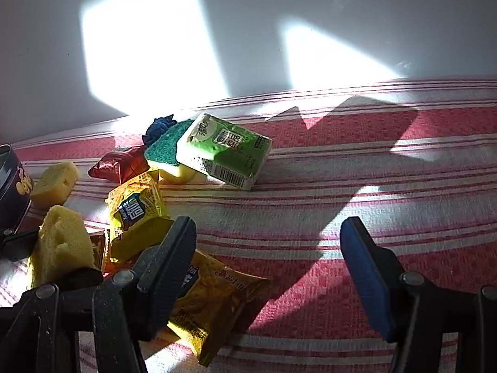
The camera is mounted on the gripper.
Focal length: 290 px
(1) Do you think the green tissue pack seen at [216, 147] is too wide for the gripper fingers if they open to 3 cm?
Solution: Yes
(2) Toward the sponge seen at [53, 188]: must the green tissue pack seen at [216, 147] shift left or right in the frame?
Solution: Left
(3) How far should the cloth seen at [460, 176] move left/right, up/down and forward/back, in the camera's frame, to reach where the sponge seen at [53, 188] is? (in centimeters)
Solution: 40.2 cm to the left, 2.5 cm down and 7.4 cm forward
